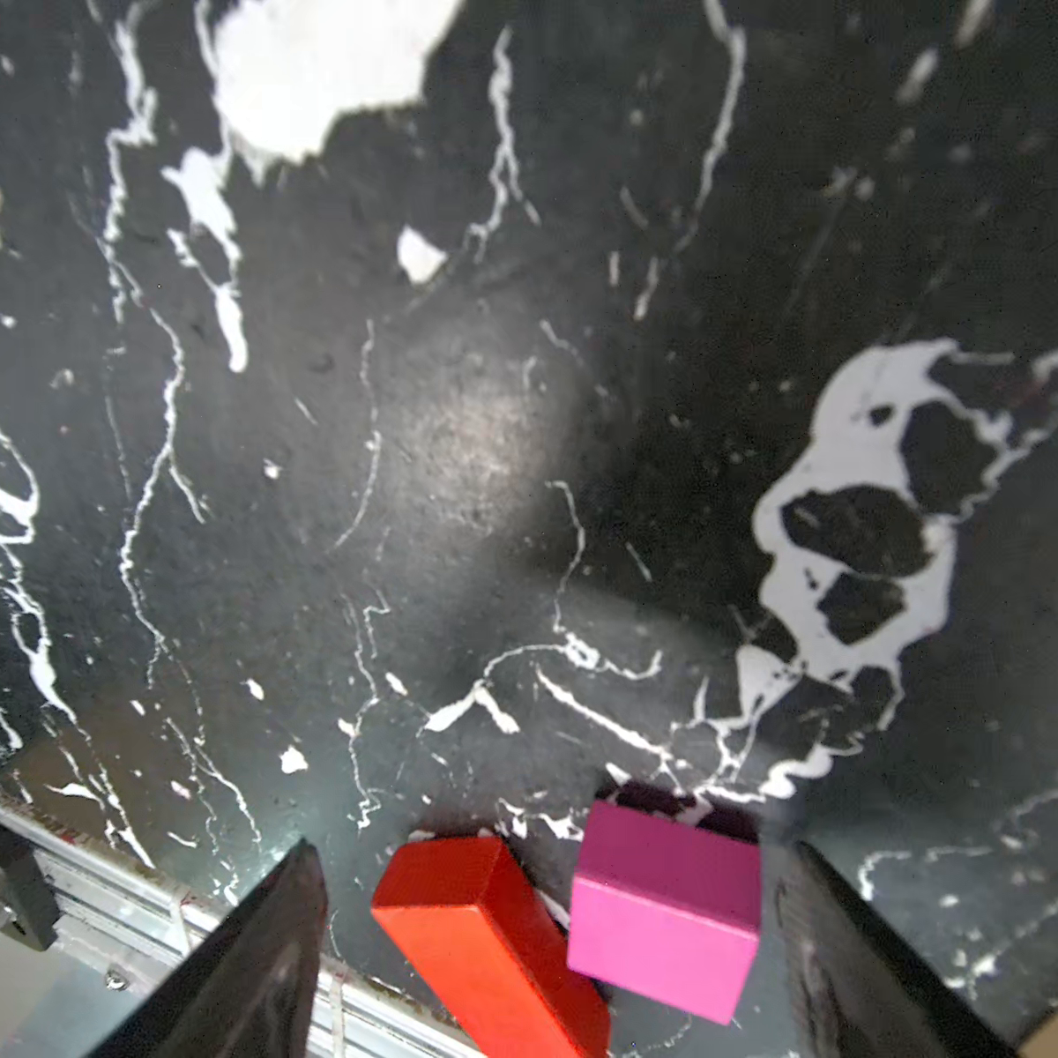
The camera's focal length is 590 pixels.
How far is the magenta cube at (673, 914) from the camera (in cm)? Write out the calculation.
True size ≈ 3.0 cm
Opposite edges: (573, 886), (758, 939)
Size in the image = √((758 − 573)² + (939 − 886)²) = 192 px
Depth = focal length × true size / size in the image = 590 × 3.0 / 192 = 9.2 cm
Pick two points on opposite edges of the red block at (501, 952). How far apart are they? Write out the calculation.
True size ≈ 3.0 cm
Opposite edges: (437, 994), (552, 921)
Size in the image = √((552 − 437)² + (994 − 921)²) = 136 px
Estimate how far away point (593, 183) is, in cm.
6.3
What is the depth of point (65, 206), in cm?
8.4
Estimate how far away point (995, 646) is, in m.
0.07
